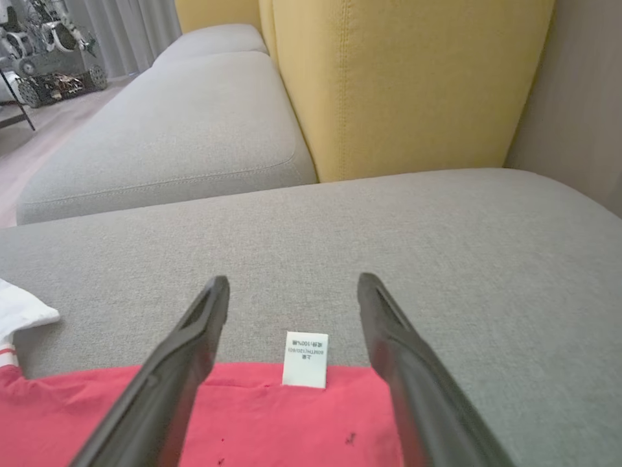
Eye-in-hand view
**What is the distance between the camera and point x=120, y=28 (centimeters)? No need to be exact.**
Roughly 301 centimeters.

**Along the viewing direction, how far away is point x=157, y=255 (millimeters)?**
I'd say 302 millimeters.

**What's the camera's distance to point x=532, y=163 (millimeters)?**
Approximately 533 millimeters.

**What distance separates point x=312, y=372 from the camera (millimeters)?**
192 millimeters.

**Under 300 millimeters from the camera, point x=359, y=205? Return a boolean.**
false

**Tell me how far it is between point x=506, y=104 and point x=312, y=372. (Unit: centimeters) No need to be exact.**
Around 50 centimeters.

